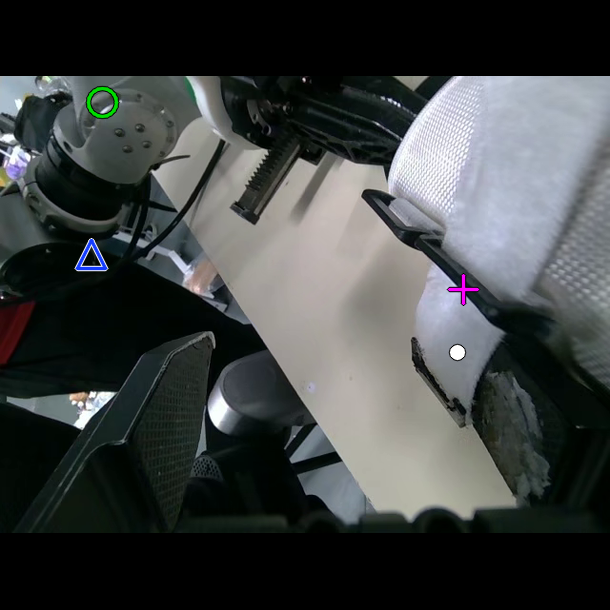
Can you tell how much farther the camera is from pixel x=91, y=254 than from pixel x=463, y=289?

217 millimetres

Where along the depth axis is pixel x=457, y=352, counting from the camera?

80 millimetres

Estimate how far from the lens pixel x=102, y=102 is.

193 millimetres

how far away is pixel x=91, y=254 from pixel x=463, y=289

293 millimetres

